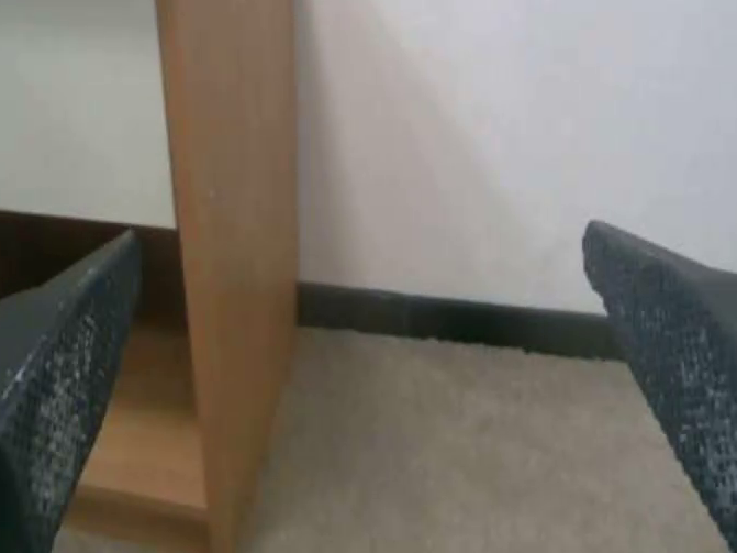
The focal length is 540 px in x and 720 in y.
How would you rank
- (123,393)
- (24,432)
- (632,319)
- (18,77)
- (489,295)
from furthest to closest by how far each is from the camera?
1. (489,295)
2. (123,393)
3. (18,77)
4. (632,319)
5. (24,432)

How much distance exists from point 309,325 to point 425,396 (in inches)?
7.49

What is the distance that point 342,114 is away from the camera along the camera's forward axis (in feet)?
2.18

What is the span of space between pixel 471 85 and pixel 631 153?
20.2cm

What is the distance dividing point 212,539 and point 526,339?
471mm

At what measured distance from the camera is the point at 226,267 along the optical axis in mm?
451

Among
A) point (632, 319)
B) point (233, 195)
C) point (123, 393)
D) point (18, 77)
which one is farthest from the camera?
point (123, 393)

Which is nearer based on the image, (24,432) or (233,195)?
(24,432)

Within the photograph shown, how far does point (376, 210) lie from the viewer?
71.2cm

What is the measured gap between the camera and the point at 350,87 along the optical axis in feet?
2.14

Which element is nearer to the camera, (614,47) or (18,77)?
(18,77)

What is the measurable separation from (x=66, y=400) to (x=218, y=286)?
0.35 m

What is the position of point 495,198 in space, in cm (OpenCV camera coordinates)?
(16.0, -7.6, 69.5)

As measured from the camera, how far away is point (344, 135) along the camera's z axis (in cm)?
67.5

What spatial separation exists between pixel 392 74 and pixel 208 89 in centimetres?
31.3

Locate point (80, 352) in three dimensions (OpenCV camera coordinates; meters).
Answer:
(-0.052, 0.010, 0.092)

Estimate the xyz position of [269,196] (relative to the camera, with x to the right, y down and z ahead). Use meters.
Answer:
(-0.109, -0.066, 0.567)

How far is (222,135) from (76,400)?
1.132ft

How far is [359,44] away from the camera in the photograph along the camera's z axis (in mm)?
631

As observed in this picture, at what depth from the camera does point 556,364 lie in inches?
29.91

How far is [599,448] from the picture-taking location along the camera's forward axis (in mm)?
661

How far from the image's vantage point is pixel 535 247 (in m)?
0.72

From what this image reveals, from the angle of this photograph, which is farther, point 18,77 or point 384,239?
point 384,239
